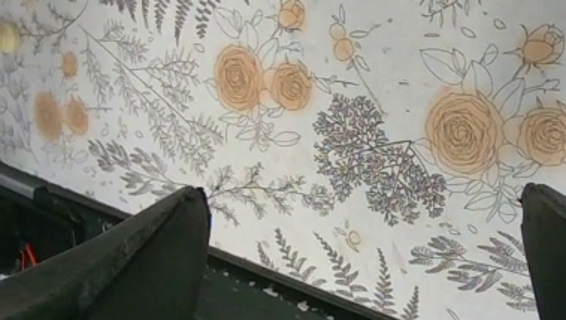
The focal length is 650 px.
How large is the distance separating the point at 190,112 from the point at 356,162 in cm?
12.9

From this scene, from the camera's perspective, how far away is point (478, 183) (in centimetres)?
29.7

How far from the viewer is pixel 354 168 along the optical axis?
344mm

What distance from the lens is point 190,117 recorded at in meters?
0.422

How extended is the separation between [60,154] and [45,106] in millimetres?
40

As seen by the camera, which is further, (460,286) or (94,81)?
(94,81)

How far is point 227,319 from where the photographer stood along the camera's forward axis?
43.6 cm

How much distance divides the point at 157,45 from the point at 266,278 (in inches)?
6.50

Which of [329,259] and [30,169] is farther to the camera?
[30,169]

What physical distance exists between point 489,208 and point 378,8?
11.1cm

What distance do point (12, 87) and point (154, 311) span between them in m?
0.492

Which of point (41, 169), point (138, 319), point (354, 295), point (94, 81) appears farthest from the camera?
point (41, 169)

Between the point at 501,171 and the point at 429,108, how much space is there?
0.150 ft

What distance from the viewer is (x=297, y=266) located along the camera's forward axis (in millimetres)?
388

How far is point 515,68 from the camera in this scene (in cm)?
27.3

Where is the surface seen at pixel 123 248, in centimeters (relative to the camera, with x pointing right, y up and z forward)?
(-2.5, -1.4, 10.7)

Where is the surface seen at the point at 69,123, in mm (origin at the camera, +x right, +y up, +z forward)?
(-160, 29, 515)

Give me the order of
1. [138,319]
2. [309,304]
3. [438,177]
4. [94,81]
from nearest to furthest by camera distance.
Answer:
1. [138,319]
2. [438,177]
3. [309,304]
4. [94,81]

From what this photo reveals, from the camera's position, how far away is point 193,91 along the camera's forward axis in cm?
41.6

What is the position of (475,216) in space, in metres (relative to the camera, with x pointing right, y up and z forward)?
(0.093, -0.027, 0.303)

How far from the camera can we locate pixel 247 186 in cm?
40.2

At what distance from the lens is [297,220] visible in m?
0.380

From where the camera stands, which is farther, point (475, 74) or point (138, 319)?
point (475, 74)
